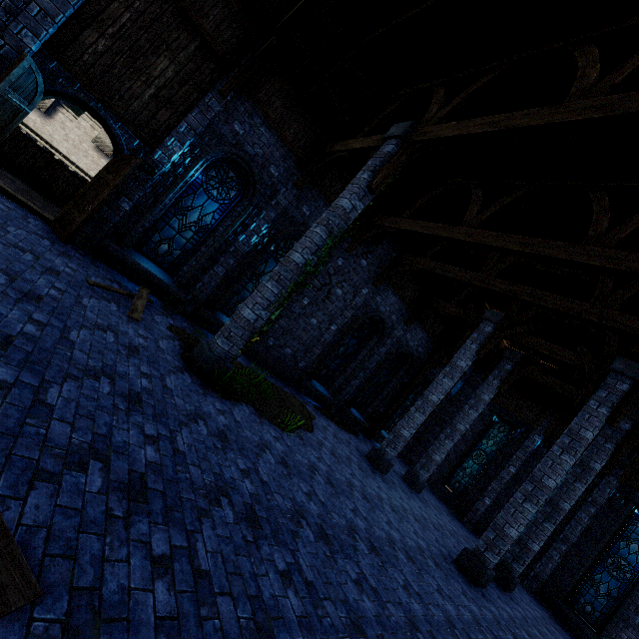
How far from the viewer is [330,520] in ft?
17.5

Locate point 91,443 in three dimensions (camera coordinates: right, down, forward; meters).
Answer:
(-2.16, 1.18, 3.02)

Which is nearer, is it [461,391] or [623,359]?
[623,359]

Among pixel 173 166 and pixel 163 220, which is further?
pixel 163 220

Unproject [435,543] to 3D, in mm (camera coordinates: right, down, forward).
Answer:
(3211, 6188, 8820)

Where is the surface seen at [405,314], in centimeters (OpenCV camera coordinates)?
(397, -25, 1467)

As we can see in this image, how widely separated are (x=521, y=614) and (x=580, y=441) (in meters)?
5.30

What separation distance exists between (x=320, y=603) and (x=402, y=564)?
129 inches

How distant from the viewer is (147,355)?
5.55 meters

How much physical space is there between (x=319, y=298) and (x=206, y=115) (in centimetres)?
657

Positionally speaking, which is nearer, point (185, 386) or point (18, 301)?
point (18, 301)

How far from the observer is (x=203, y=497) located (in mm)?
3521

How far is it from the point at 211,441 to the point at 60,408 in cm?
203

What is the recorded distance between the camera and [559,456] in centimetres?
856

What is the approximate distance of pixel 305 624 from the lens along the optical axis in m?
3.05

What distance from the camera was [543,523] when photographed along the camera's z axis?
1027cm

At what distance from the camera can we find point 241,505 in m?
3.90

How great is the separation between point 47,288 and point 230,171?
609 centimetres

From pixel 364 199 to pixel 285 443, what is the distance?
560 centimetres

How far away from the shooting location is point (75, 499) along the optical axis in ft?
8.04

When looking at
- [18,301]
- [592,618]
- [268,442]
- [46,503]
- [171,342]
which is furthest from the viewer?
[592,618]

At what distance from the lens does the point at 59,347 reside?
3.92m

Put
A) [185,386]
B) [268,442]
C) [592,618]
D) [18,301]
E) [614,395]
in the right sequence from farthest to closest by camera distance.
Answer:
[592,618]
[614,395]
[268,442]
[185,386]
[18,301]
